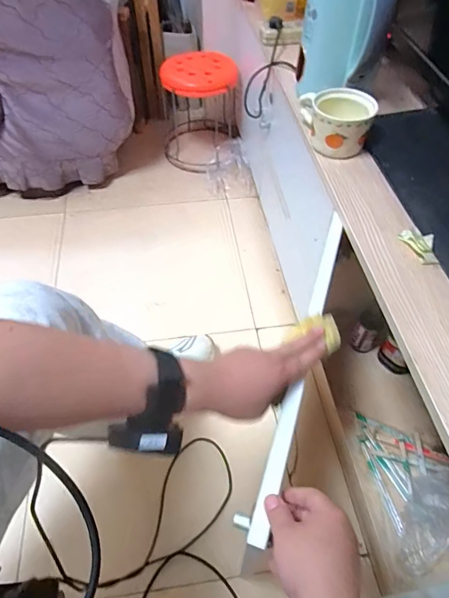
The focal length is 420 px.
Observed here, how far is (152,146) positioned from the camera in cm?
165.5

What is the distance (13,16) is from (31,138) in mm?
322

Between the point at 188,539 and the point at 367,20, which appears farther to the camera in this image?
the point at 188,539

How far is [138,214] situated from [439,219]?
3.279 feet

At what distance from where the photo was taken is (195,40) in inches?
60.45

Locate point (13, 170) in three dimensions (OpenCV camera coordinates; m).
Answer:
(-0.675, -0.412, 1.360)

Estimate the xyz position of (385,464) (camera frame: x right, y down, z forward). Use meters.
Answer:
(0.300, 0.308, 0.789)

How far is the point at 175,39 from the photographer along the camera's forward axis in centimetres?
153.2

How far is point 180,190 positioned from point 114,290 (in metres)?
0.43

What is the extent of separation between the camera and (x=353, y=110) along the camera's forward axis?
2.373ft

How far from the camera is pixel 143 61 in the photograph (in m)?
1.57

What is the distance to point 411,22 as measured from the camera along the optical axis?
1019 mm

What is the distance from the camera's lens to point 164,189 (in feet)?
4.75

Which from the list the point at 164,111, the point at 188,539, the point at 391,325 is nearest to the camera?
the point at 391,325

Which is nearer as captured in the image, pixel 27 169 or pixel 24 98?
pixel 24 98

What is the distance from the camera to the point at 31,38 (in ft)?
3.54

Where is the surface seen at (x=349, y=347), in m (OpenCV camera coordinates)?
(0.285, 0.111, 0.964)

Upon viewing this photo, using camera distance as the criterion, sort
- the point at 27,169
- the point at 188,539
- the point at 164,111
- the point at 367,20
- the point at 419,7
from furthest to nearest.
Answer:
the point at 164,111 > the point at 27,169 > the point at 419,7 > the point at 188,539 > the point at 367,20

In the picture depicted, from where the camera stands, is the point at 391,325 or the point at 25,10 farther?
the point at 25,10

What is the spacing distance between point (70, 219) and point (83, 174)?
16.2 cm

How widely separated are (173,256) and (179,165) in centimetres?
41.1

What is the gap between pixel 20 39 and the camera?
1.10 meters

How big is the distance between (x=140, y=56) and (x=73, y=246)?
30.42 inches
